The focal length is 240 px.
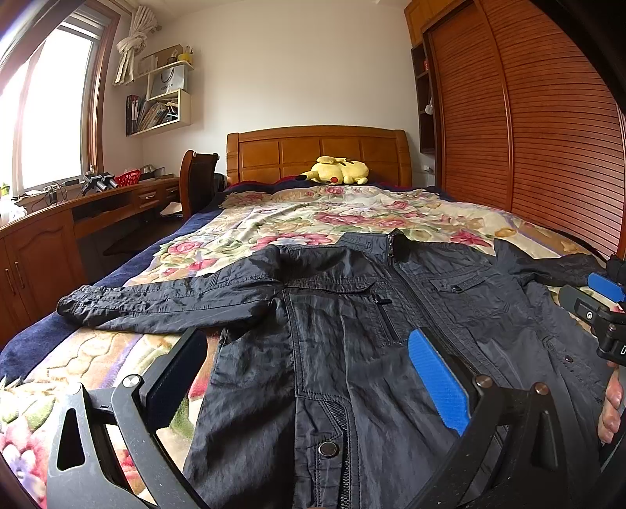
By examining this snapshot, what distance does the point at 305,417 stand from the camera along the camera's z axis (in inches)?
6.66

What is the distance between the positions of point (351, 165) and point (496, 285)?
4.627ft

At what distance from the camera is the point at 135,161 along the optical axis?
1.47 meters

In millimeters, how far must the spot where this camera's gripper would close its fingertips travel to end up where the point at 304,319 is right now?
164

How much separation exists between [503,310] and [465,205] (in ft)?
2.56

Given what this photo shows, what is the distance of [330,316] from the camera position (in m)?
0.30

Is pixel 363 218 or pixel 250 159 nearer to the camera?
pixel 363 218

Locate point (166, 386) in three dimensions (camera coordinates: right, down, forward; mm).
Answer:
(-51, 44, 68)

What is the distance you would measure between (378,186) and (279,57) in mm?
1316

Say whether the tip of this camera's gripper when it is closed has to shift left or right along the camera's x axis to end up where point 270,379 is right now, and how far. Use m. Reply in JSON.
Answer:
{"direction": "left", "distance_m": 0.035}

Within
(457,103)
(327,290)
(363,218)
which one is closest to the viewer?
(327,290)

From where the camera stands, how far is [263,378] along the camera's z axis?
211mm

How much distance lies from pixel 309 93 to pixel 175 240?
1.54 meters

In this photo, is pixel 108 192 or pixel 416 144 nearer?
pixel 108 192

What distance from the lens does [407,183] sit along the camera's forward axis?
1710mm

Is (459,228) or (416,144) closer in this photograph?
(459,228)

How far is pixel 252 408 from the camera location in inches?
6.92

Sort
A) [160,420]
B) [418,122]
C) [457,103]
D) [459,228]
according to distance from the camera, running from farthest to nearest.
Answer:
[418,122] → [457,103] → [459,228] → [160,420]

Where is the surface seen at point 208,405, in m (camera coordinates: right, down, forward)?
(-0.086, 0.125, 0.173)

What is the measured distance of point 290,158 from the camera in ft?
5.40

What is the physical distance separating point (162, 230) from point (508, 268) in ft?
4.56

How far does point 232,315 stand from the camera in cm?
28.7

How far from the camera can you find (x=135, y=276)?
0.45m

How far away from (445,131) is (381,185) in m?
0.64

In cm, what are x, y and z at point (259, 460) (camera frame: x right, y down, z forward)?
(-3.5, 14.4, 12.9)

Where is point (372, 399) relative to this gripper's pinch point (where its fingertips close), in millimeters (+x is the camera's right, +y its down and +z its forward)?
(56, 81, 46)

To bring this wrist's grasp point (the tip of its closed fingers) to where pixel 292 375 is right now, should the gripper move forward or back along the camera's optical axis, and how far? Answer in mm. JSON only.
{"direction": "forward", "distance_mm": 84}
